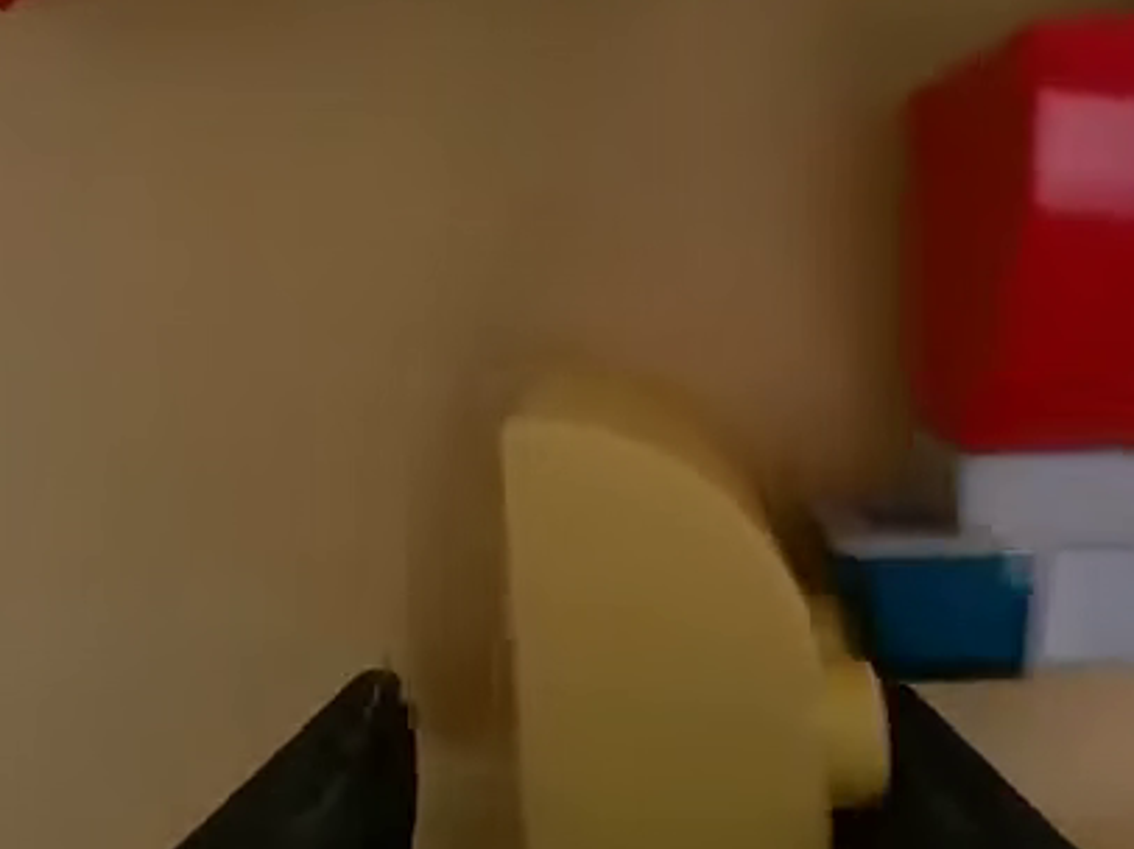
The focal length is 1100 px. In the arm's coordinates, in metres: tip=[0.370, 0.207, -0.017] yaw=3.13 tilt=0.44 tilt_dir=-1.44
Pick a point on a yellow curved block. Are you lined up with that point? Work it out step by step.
Yellow curved block: pixel (671, 730)
Where the gripper would land: (616, 733)
Gap right in the picture ≈ 0.005 m
Gap up in the picture ≈ 0.008 m
Picture right, in the arm's axes = (cos(yaw), sin(yaw)) = (cos(3.13), sin(3.13)) = (-1.000, 0.012)
Picture up, in the arm's axes = (-sin(yaw), cos(yaw)) = (-0.012, -1.000)
Move = gap right · picture right + gap up · picture up = 0.005 · (-1.000, 0.012) + 0.008 · (-0.012, -1.000) = (-0.005, -0.008) m
New position = tip + move = (0.370, 0.207) + (-0.005, -0.008) = (0.365, 0.199) m
Distance to move = √((-0.005)² + (-0.008)²) = 0.009 m
Lined up (within 0.02 m)? 0.009 < 0.02, so yes
